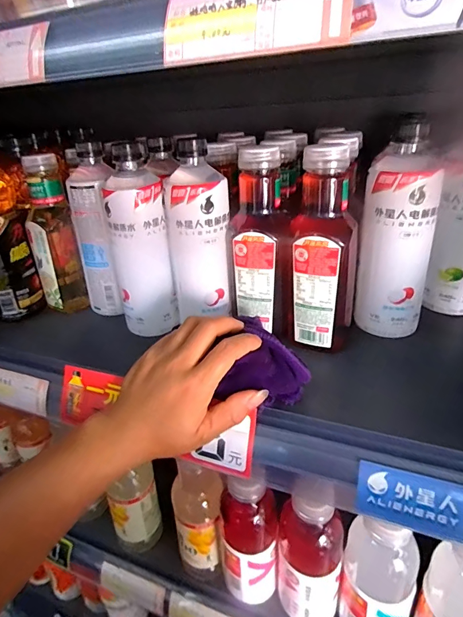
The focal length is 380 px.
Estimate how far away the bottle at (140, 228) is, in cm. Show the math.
Opposite edges: (125, 141), (150, 337)
Real size ≈ 22.2 cm
Size in pixels = √((150 − 125)² + (337 − 141)²) = 198 px
Depth = focal length × real size ÷ size in pixels = 380 × 22.2 ÷ 198 = 42.6 cm
